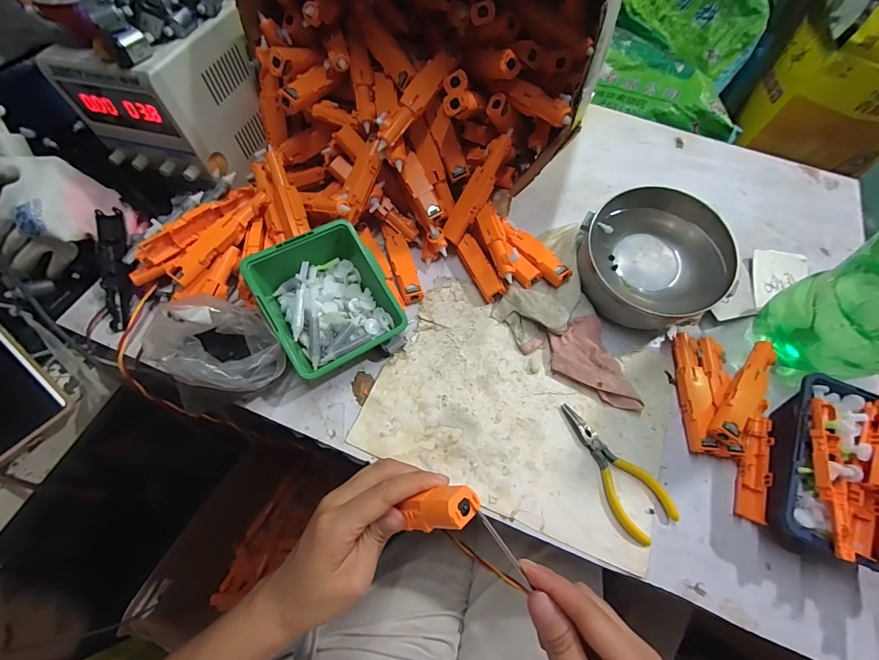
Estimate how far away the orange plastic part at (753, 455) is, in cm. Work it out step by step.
Edge pixels: (764, 400), (754, 523)
Real span across the view: about 11.8 cm
Span in pixels = sqrt((764 - 754)^2 + (523 - 400)^2) = 123 px
Focal length: about 380 px
Distance = focal length * real span / span in pixels = 380 * 11.8 / 123 = 36.5 cm
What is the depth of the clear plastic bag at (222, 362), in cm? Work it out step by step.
Edge pixels: (139, 357), (287, 358)
Real span across the view: about 12.8 cm
Span in pixels = sqrt((287 - 139)^2 + (358 - 357)^2) = 148 px
Distance = focal length * real span / span in pixels = 380 * 12.8 / 148 = 32.9 cm
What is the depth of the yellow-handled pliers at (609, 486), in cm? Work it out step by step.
Edge pixels: (562, 404), (649, 545)
Real span across the view: about 15.4 cm
Span in pixels = sqrt((649 - 562)^2 + (545 - 404)^2) = 166 px
Distance = focal length * real span / span in pixels = 380 * 15.4 / 166 = 35.3 cm
